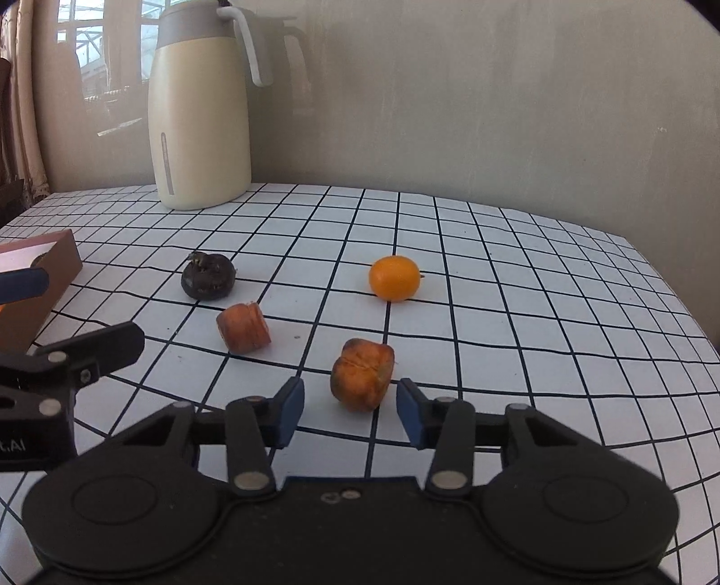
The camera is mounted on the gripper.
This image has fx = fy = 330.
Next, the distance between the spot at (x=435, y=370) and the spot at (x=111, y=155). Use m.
0.668

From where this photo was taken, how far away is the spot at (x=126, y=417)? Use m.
0.152

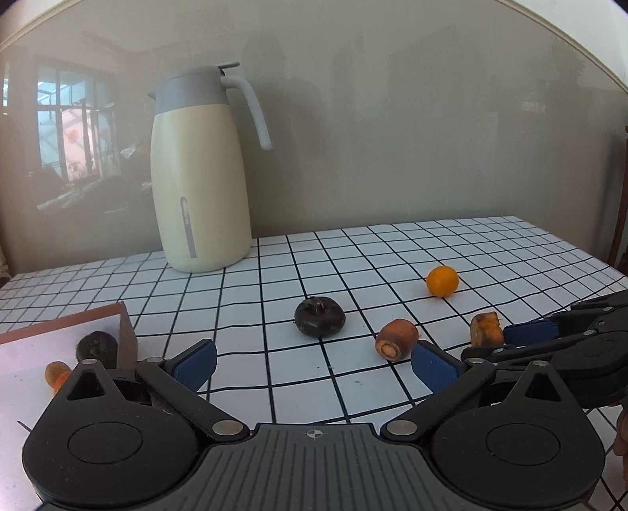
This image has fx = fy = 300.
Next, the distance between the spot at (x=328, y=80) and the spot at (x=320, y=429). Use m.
0.503

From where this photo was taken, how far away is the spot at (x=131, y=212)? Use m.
0.452

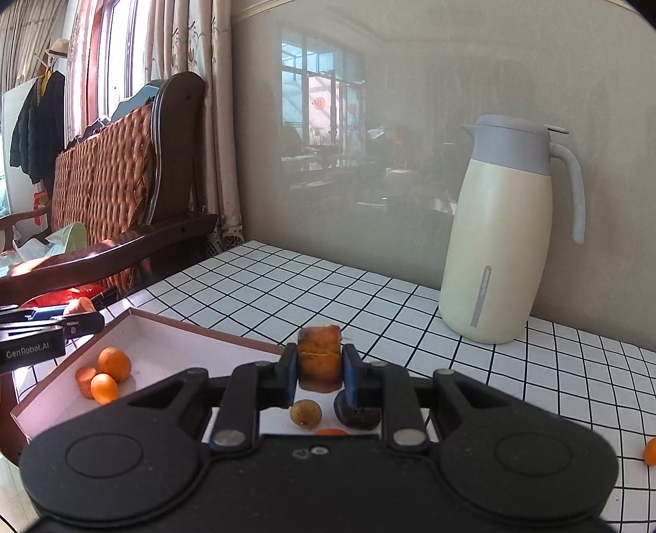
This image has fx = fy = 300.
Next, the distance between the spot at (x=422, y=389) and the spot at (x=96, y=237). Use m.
0.948

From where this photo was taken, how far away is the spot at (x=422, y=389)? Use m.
0.085

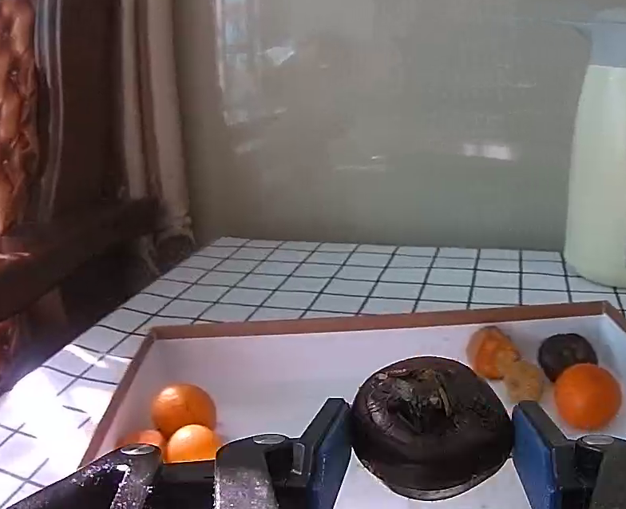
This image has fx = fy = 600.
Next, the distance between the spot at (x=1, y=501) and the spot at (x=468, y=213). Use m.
0.573

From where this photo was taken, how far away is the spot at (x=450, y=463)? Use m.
0.129

